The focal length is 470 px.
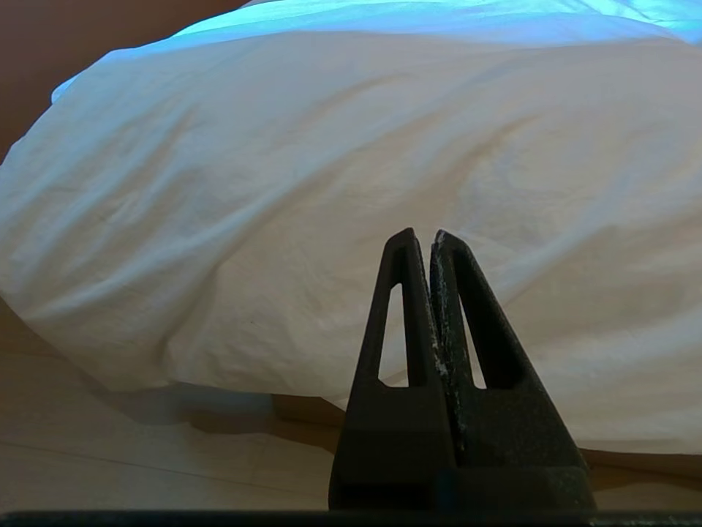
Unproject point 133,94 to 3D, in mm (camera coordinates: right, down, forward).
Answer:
(-251, -196, 574)

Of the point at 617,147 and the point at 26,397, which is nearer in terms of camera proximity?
the point at 617,147

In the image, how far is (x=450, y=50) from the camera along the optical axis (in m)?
0.559

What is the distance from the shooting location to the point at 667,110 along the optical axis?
1.400 feet

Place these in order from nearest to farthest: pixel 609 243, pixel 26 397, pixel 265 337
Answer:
1. pixel 609 243
2. pixel 265 337
3. pixel 26 397

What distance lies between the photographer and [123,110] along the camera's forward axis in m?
0.567

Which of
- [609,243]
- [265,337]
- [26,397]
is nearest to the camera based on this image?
[609,243]

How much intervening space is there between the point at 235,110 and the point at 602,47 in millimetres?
469

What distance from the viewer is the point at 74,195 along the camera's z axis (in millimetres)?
557

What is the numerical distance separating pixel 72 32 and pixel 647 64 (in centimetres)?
156.6

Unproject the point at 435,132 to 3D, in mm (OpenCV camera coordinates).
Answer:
(83, -128, 455)

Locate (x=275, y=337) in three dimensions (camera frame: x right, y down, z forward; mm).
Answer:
(-78, 77, 506)

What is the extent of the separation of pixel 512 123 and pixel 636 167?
12.0 centimetres

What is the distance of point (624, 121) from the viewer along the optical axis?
1.399 ft

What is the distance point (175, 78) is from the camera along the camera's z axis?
56.8 centimetres

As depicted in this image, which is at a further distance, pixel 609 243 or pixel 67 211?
pixel 67 211

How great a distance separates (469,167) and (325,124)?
154 mm

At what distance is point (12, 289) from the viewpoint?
58.3 centimetres

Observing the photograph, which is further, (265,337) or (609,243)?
(265,337)

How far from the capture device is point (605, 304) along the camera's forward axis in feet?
1.332

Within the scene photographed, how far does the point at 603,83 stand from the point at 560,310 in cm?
24.1

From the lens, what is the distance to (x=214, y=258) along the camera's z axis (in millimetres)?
494

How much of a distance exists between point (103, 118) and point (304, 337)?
1.142 feet
